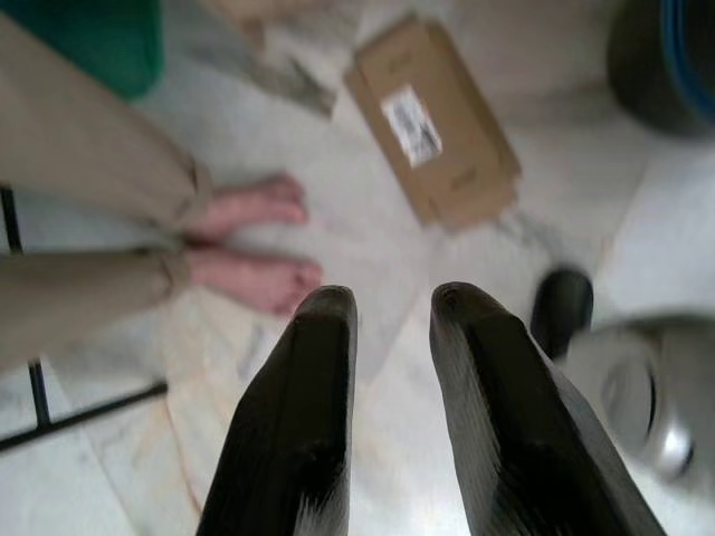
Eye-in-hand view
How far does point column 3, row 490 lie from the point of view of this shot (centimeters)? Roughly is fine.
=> About 87 centimetres
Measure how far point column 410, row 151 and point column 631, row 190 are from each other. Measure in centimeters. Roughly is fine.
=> About 29 centimetres
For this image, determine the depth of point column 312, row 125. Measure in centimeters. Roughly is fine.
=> About 68 centimetres
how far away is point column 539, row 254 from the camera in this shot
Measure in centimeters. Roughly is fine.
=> About 60 centimetres
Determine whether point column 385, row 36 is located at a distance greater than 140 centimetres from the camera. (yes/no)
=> No
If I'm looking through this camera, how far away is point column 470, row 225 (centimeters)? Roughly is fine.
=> About 61 centimetres
